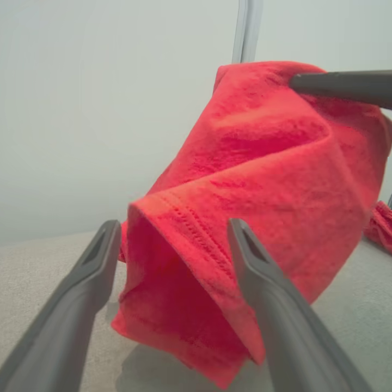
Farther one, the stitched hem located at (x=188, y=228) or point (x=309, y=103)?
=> point (x=309, y=103)
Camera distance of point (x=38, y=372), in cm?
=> about 4.9 cm
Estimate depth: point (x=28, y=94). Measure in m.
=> about 0.535 m
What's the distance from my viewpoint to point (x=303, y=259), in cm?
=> about 15.3 cm
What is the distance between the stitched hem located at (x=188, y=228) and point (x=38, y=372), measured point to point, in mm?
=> about 84 mm
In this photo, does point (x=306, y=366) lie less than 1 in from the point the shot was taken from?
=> no
